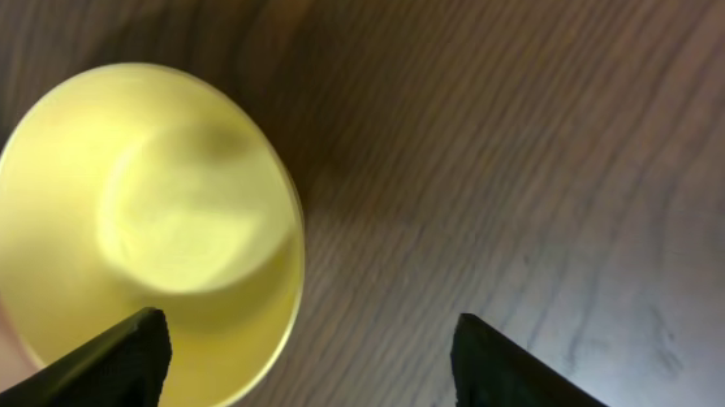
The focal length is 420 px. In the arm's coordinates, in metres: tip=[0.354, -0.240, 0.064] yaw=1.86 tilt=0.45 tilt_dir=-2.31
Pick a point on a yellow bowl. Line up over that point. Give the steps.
Yellow bowl: at (145, 217)
Spot straight below the gripper: (350, 273)
Gap right in the picture ≈ -0.088 m
Gap up in the picture ≈ 0.020 m
Picture right, in the arm's axes = (cos(yaw), sin(yaw)) = (cos(1.86), sin(1.86)) = (-0.285, 0.958)
Picture up, in the arm's axes = (-sin(yaw), cos(yaw)) = (-0.958, -0.285)
Move = gap right · picture right + gap up · picture up = -0.088 · (-0.285, 0.958) + 0.020 · (-0.958, -0.285) = (0.006, -0.090) m
Target = tip + move = (0.354, -0.240) + (0.006, -0.090) = (0.360, -0.330) m
Length of the move = √(0.006² + (-0.090)²) = 0.090 m
Lined up before the move (within 0.02 m)? 0.090 ≥ 0.02, so no
